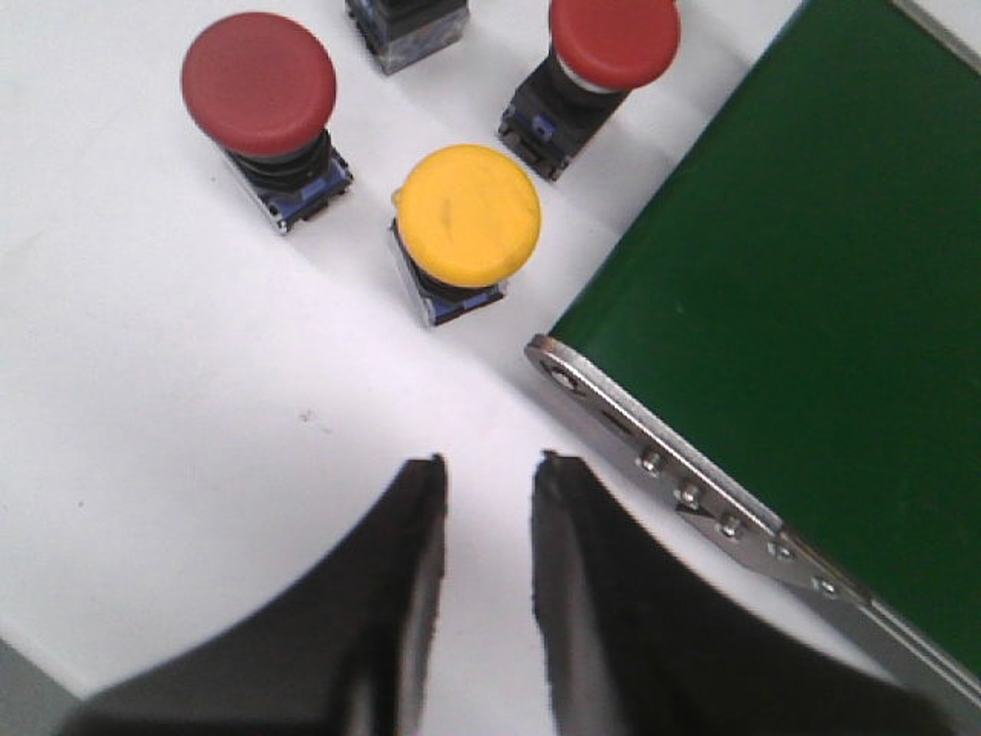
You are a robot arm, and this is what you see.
Operator: Does the yellow button at column 468, row 207 have a width above 70 mm?
Robot: no
Operator: In the image, to move the red button at column 256, row 77 to the yellow button at column 468, row 207, is the direction down or up?
Robot: down
Operator: To get to the yellow button at column 468, row 207 in this view, which way must the red button at column 256, row 77 slide, left or right?
Robot: right
